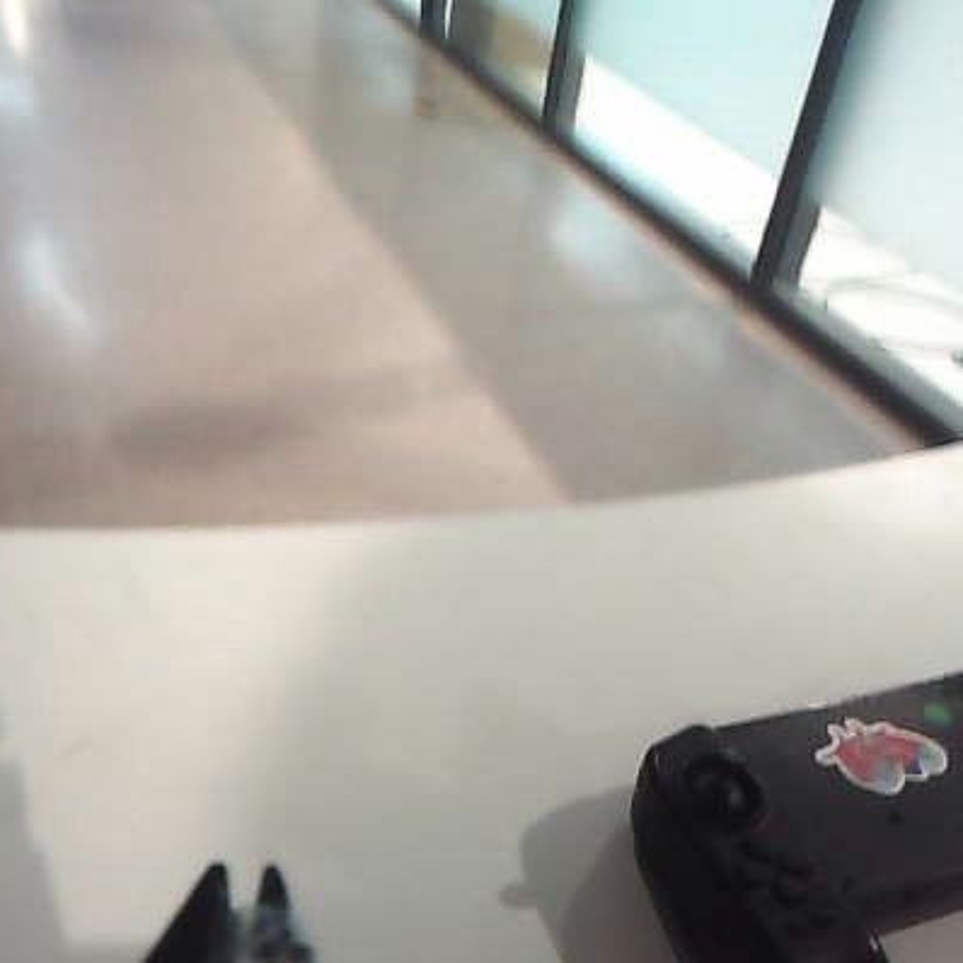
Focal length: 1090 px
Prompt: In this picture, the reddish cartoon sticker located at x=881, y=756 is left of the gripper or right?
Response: Right, judging by the image.

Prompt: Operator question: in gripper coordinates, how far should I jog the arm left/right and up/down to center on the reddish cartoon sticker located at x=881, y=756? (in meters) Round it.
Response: The gripper should go 0.21 m right and 0.22 m down.

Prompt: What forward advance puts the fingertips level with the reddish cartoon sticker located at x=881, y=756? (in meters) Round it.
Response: 0.25 m from the fingertips.

